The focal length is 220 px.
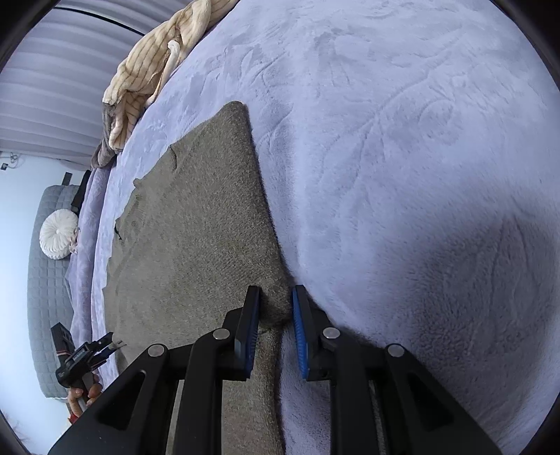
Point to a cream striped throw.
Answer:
(146,72)

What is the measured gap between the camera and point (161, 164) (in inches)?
8.08

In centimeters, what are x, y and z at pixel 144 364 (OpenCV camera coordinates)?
(-4.4, 4.3, 5.3)

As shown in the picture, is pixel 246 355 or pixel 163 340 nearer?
pixel 246 355

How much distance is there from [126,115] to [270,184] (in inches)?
19.44

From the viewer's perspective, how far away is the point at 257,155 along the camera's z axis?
120 mm

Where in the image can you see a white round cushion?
(57, 229)

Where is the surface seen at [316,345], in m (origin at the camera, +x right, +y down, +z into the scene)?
(0.015, 0.038, 0.068)

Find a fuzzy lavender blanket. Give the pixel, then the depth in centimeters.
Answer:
[402,158], 6.1 centimeters

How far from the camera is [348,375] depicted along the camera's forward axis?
5.3cm

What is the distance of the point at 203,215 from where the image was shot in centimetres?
14.0

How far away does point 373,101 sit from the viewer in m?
0.069

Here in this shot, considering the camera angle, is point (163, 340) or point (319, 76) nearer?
point (319, 76)

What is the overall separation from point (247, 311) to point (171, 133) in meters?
0.226

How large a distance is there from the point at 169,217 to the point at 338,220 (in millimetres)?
150

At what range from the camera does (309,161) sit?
0.093 meters

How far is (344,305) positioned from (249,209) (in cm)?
6.8

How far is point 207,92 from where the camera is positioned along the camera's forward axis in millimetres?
173

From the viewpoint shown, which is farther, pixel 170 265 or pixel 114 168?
pixel 114 168

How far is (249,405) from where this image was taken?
0.315ft
